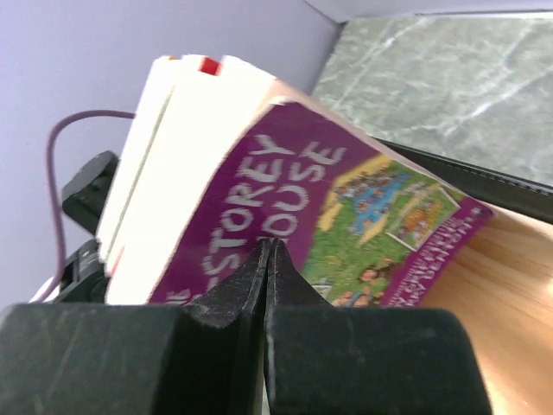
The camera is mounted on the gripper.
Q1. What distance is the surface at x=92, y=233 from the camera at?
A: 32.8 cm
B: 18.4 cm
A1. A

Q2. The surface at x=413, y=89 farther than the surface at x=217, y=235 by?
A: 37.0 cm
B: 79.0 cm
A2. A

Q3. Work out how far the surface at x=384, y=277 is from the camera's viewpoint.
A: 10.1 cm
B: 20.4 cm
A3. B

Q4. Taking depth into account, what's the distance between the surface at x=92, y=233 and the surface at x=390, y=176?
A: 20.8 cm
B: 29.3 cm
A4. B

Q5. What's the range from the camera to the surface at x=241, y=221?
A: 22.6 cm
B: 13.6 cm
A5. B

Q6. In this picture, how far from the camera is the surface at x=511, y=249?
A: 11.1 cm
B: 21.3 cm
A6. B

